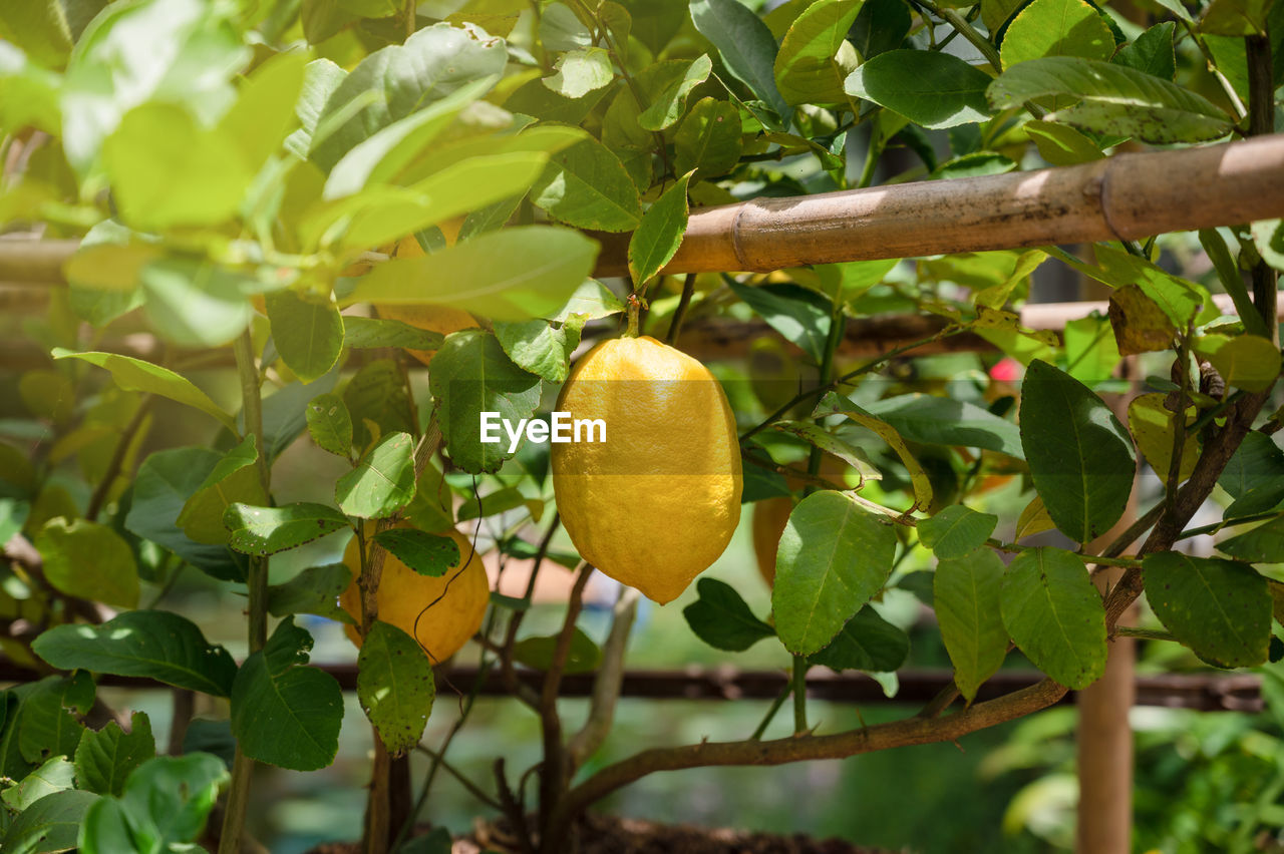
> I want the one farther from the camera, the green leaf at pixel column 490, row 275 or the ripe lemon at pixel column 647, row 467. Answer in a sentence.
That's the ripe lemon.
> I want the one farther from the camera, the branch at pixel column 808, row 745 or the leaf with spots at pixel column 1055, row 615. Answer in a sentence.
That's the branch.
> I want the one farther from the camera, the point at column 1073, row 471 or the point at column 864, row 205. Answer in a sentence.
That's the point at column 1073, row 471.
